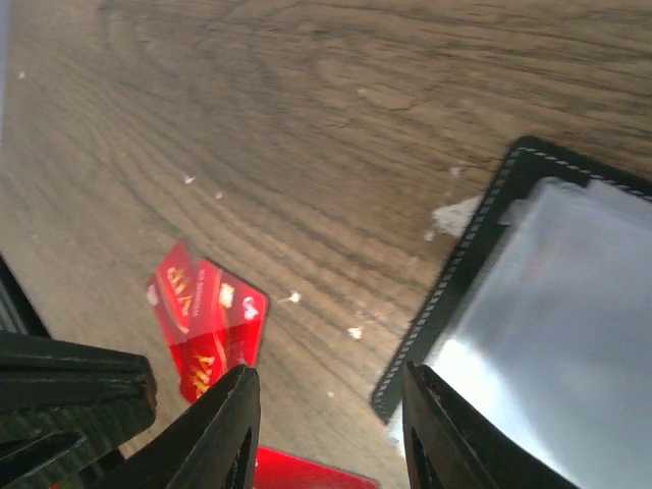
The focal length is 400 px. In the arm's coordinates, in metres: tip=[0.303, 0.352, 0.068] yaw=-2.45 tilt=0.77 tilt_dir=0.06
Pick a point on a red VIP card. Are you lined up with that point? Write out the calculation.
Red VIP card: pixel (279, 471)
Spot straight below the gripper: (420, 346)
Gap right in the image ~ -0.072 m
Gap up in the image ~ -0.071 m
Image right, in the arm's axes = (cos(yaw), sin(yaw)) = (cos(-2.45), sin(-2.45)) = (-0.770, -0.638)
Image up, in the arm's axes = (-sin(yaw), cos(yaw)) = (0.638, -0.770)
Move = gap right * image right + gap up * image up = -0.072 * (-0.770, -0.638) + (-0.071) * (0.638, -0.770) = (0.010, 0.101) m
New position = tip + move = (0.303, 0.352) + (0.010, 0.101) = (0.313, 0.453) m
Length of the move = sqrt(0.010**2 + 0.101**2) = 0.101 m
Lined up (within 0.02 m)? 0.101 >= 0.02, so no
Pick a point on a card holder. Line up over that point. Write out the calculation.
Card holder: pixel (533, 160)
Spot straight below the gripper: (420, 346)
Gap right in the image ~ 0.035 m
Gap up in the image ~ 0.058 m
Image right, in the arm's axes = (cos(yaw), sin(yaw)) = (cos(-2.45), sin(-2.45)) = (-0.770, -0.638)
Image up, in the arm's axes = (-sin(yaw), cos(yaw)) = (0.638, -0.770)
Move = gap right * image right + gap up * image up = 0.035 * (-0.770, -0.638) + 0.058 * (0.638, -0.770) = (0.010, -0.067) m
New position = tip + move = (0.303, 0.352) + (0.010, -0.067) = (0.313, 0.285) m
Length of the move = sqrt(0.010**2 + (-0.067)**2) = 0.068 m
Lined up before moving (within 0.02 m)? 0.068 >= 0.02, so no
